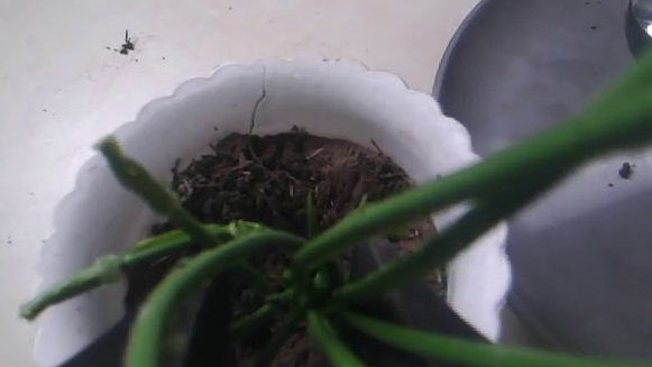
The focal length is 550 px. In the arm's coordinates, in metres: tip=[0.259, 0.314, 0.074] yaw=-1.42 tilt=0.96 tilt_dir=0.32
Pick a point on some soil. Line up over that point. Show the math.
Soil: at (255, 180)
Spot straight below the gripper: (345, 359)
Error right in the picture ≈ -0.015 m
Error up in the picture ≈ 0.035 m
Picture right, in the arm's axes = (cos(yaw), sin(yaw)) = (cos(-1.42), sin(-1.42)) = (0.150, -0.989)
Picture up, in the arm's axes = (-sin(yaw), cos(yaw)) = (0.989, 0.150)
Move = error right * picture right + error up * picture up = -0.015 * (0.150, -0.989) + 0.035 * (0.989, 0.150) = (0.032, 0.020) m
Goal = tip + move = (0.259, 0.314) + (0.032, 0.020) = (0.291, 0.334) m
Length of the move = sqrt(0.032^2 + 0.020^2) = 0.038 m
Lined up to begin with (within 0.02 m)? 0.038 >= 0.02, so no
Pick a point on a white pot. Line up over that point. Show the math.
White pot: at (334, 99)
Spot straight below the gripper: (345, 359)
Error right in the picture ≈ 0.010 m
Error up in the picture ≈ 0.053 m
Picture right, in the arm's axes = (cos(yaw), sin(yaw)) = (cos(-1.42), sin(-1.42)) = (0.150, -0.989)
Picture up, in the arm's axes = (-sin(yaw), cos(yaw)) = (0.989, 0.150)
Move = error right * picture right + error up * picture up = 0.010 * (0.150, -0.989) + 0.053 * (0.989, 0.150) = (0.054, -0.002) m
Goal = tip + move = (0.259, 0.314) + (0.054, -0.002) = (0.313, 0.312) m
Length of the move = sqrt(0.054^2 + (-0.002)^2) = 0.054 m
Lined up to begin with (within 0.02 m)? 0.054 >= 0.02, so no
